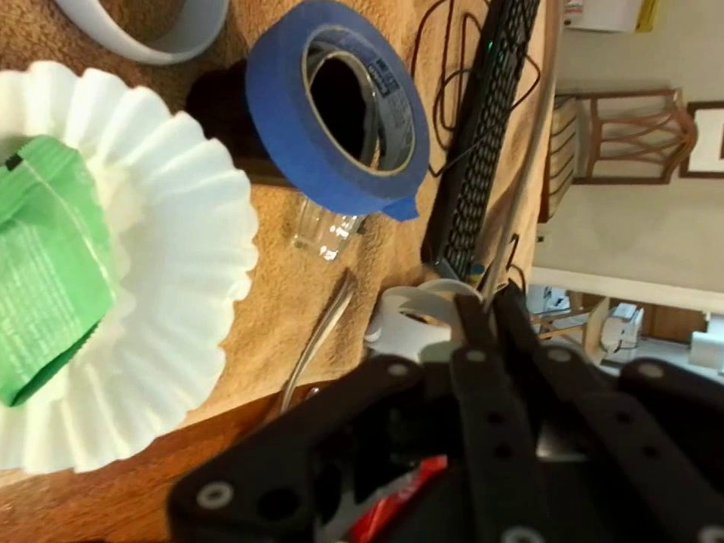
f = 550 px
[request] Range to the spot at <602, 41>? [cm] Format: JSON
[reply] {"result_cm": 250.6}
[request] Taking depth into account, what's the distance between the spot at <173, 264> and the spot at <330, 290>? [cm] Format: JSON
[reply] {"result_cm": 18.4}
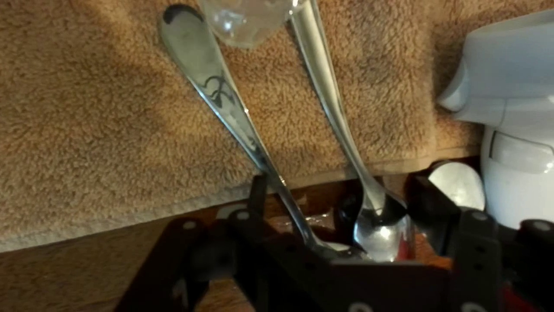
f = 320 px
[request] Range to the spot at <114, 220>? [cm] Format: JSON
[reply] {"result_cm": 14.7}
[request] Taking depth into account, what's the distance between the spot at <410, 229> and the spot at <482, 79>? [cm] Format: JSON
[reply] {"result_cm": 8.2}
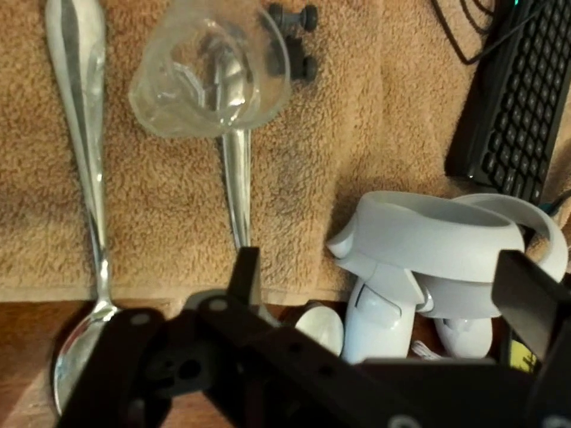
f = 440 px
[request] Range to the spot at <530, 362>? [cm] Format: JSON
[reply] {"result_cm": 38.7}
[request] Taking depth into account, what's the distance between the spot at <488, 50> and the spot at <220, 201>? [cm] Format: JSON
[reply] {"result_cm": 26.7}
